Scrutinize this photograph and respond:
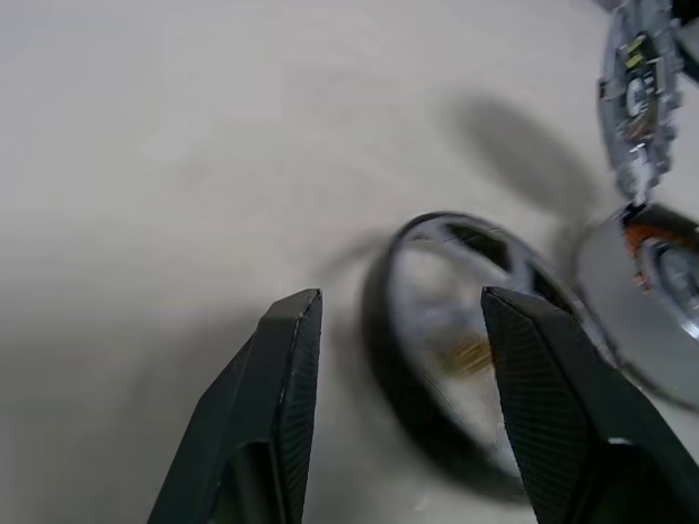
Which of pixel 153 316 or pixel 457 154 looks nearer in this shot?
pixel 153 316

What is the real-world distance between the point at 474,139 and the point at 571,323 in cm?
19.5

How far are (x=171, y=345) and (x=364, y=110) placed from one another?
6.21 inches

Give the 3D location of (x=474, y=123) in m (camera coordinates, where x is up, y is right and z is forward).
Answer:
(0.083, 0.074, 0.263)

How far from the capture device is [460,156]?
9.20 inches

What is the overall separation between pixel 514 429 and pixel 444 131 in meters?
0.193

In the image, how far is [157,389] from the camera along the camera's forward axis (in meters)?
0.107

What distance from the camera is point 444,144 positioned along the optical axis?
0.235 meters

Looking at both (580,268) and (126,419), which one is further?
(580,268)

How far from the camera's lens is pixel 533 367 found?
0.075 m

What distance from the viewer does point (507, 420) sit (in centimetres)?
8.8

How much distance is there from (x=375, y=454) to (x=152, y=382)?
6.0cm

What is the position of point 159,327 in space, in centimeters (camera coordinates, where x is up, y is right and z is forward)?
(-1.7, -5.0, 11.6)

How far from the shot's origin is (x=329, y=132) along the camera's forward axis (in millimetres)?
201

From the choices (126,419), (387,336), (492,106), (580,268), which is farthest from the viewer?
(492,106)

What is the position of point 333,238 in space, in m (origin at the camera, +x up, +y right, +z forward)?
(0.008, -0.006, 0.160)

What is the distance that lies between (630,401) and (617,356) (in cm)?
14.7

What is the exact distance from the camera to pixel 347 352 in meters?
0.134

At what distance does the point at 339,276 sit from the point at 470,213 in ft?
0.277

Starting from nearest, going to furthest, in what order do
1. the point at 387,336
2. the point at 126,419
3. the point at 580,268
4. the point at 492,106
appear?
the point at 126,419
the point at 387,336
the point at 580,268
the point at 492,106

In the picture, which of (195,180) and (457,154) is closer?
(195,180)

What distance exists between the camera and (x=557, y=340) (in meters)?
0.072

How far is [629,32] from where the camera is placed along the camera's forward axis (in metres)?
0.189
